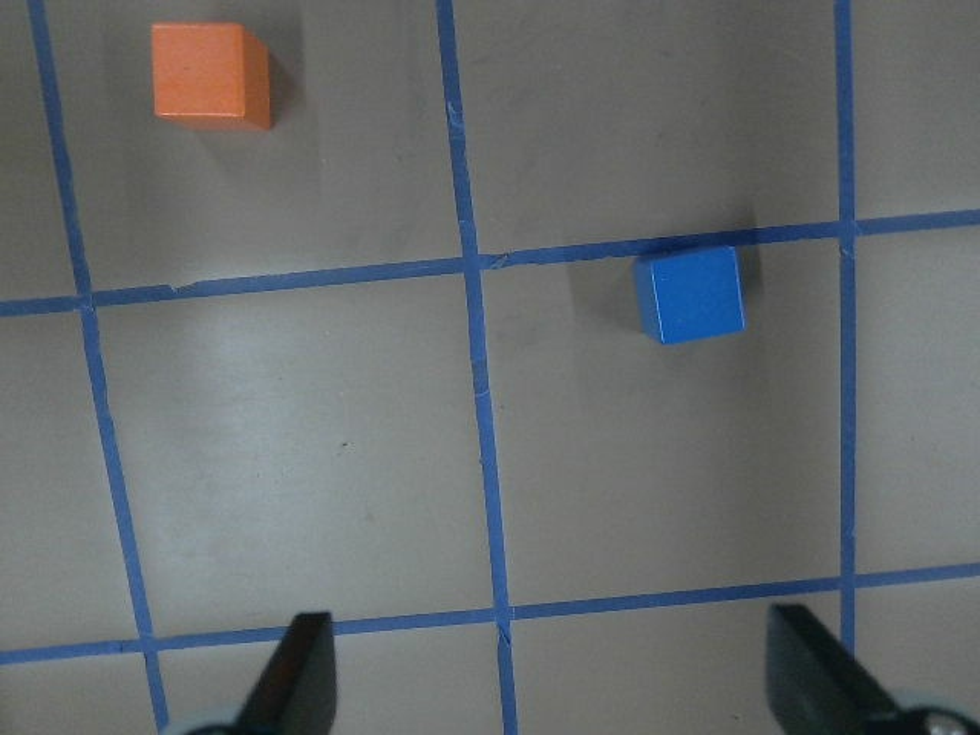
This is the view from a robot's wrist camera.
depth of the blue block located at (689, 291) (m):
0.40
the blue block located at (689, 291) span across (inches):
2
